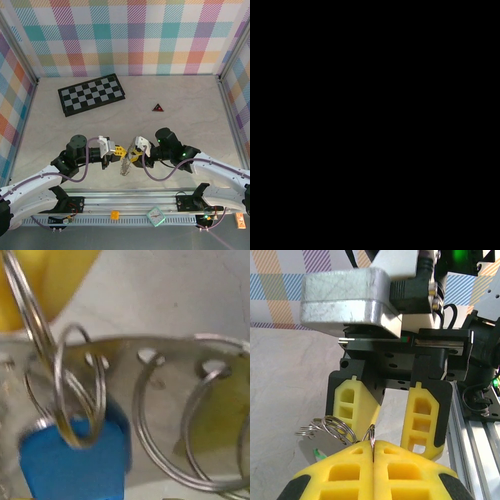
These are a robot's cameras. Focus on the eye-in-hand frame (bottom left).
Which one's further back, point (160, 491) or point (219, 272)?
point (219, 272)
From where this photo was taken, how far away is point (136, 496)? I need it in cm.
24.0 centimetres
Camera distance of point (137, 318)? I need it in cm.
31.9 centimetres
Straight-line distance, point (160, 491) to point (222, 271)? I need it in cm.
19.8 centimetres
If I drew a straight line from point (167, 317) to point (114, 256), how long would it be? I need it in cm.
8.9 centimetres
